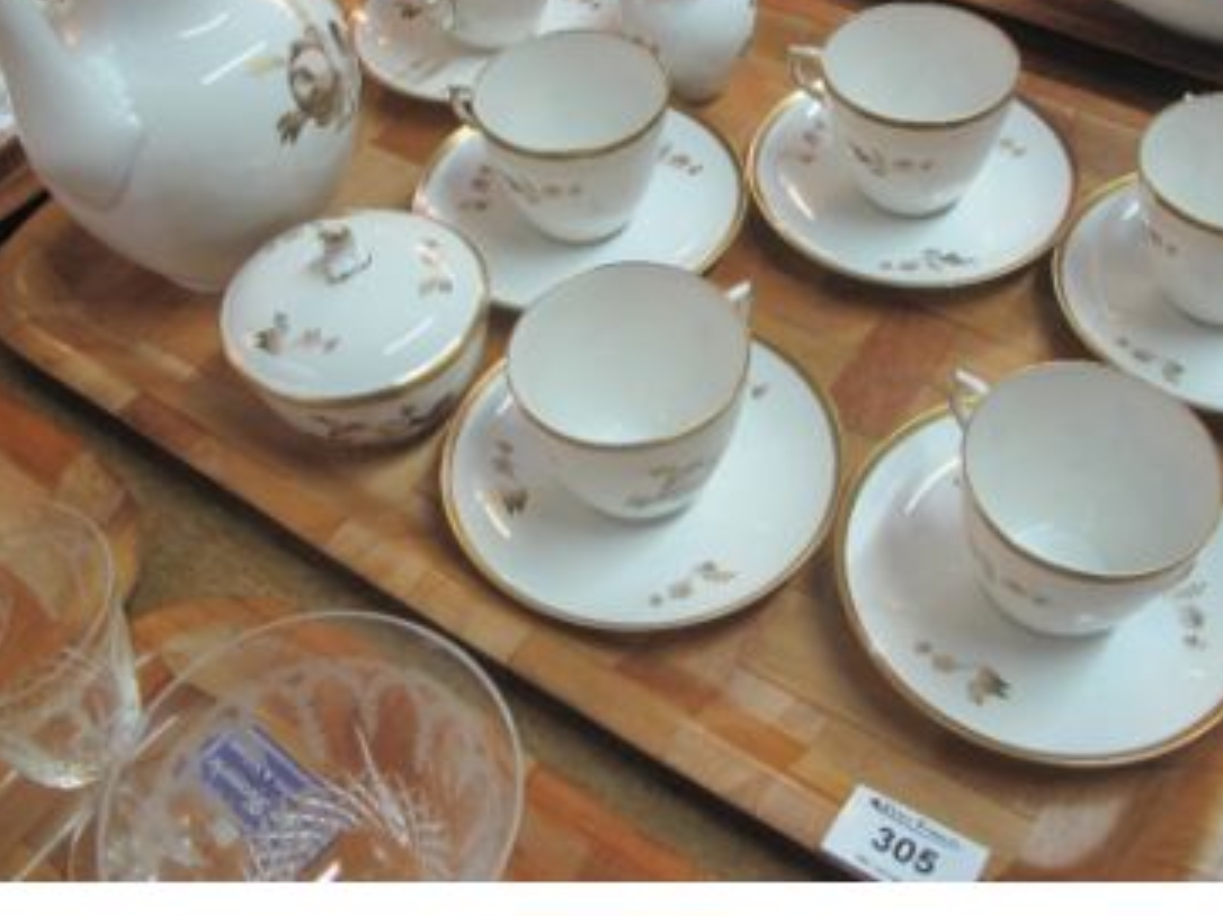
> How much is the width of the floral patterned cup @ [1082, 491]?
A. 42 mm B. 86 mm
B.
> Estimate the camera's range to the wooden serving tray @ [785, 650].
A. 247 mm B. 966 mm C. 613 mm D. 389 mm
C.
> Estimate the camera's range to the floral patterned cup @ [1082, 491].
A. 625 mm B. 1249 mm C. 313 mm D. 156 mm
A.
